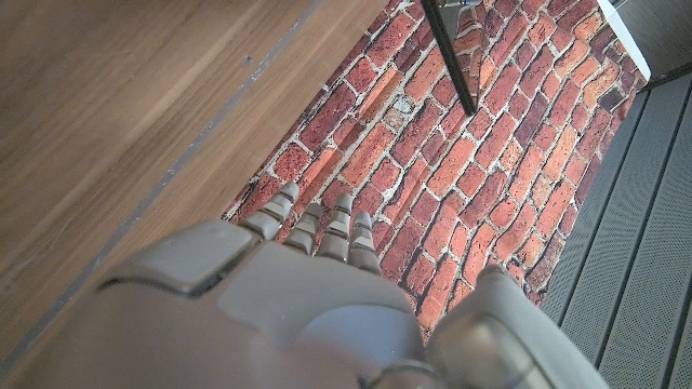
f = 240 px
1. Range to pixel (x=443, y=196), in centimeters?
67.1 cm
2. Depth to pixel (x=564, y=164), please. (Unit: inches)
29.8 in
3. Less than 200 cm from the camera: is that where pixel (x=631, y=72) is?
yes
